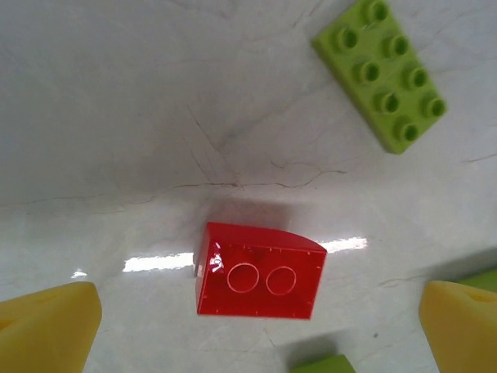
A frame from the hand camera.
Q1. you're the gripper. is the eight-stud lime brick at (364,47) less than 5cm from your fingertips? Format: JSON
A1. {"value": false}

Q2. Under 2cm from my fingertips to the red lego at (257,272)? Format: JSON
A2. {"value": false}

